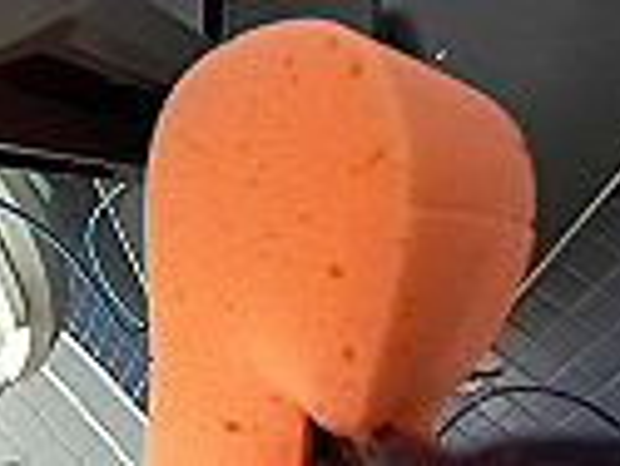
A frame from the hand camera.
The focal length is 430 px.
What's the camera depth reading for the spot at (567, 180)?
(A) 0.70 metres (B) 0.35 metres (C) 1.38 metres
B

What's the camera depth reading for the spot at (7, 324)?
(A) 0.32 metres (B) 0.20 metres (C) 0.53 metres
C

What's the camera depth reading for the spot at (126, 404)?
(A) 0.70 metres (B) 1.25 metres
B

What's the camera depth reading for the spot at (76, 359)?
(A) 2.49 metres (B) 1.28 metres
B

What's the camera depth reading for the spot at (597, 116)?
(A) 0.67 metres (B) 0.34 metres (C) 1.33 metres (D) 2.62 metres
B

What's the camera depth reading for the spot at (91, 354)?
(A) 2.55 metres (B) 1.28 metres (C) 5.10 metres
B

